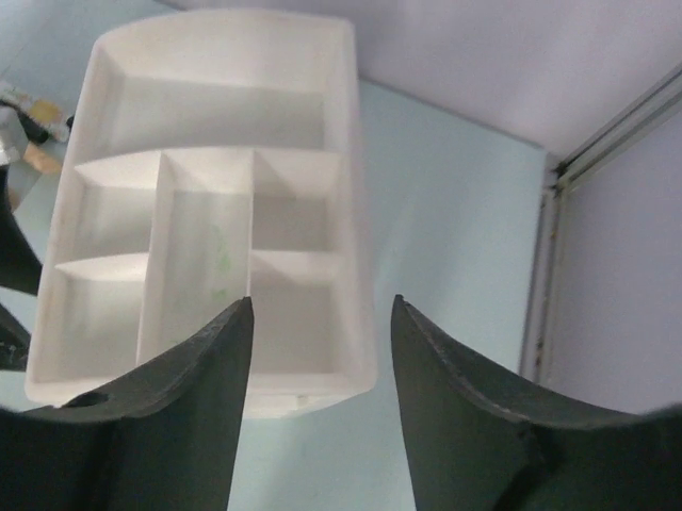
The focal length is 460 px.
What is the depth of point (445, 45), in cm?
55.2
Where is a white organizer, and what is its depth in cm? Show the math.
Position in the image: (210, 208)
Opposite edges: (57, 201), (367, 220)
Size in pixels = sqrt((367 - 57)**2 + (220 - 201)**2) = 311 px
Real size ~ 17.9 cm
Distance from the camera = focal length * real size / size in pixels = 460 * 17.9 / 311 = 26.5 cm
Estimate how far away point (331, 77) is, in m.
0.313
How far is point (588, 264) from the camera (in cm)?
57.2
